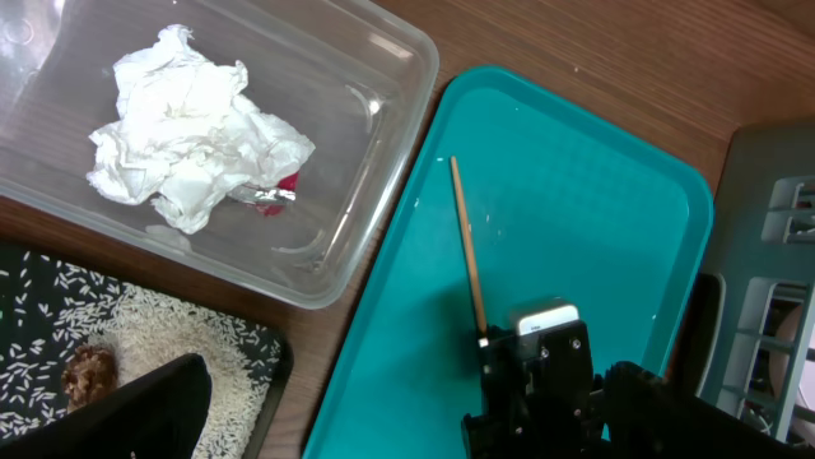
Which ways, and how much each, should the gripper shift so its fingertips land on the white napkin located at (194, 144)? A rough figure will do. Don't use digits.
fourteen centimetres left, zero centimetres up and twenty centimetres forward
